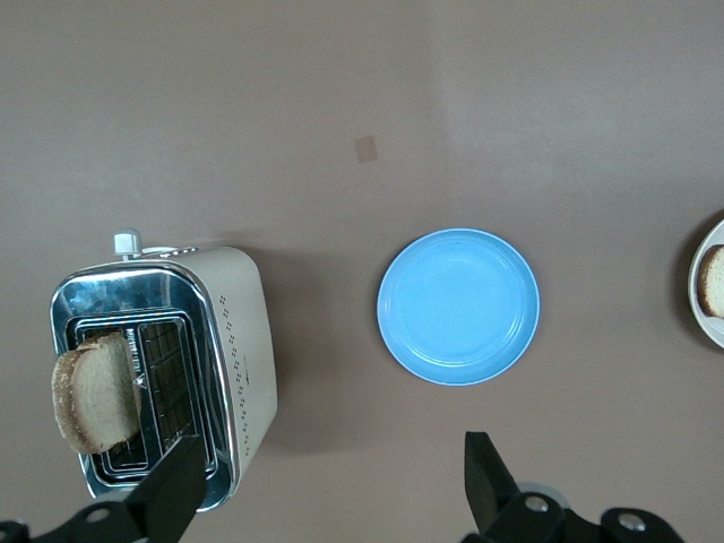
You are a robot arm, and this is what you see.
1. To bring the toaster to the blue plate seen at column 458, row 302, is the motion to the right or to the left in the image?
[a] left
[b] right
b
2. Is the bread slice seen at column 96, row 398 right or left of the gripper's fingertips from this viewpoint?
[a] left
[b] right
a
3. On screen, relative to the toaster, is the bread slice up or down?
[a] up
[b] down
b
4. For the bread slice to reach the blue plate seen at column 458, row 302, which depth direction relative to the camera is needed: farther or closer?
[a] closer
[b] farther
b
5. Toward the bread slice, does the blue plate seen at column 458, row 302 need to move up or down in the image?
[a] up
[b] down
b
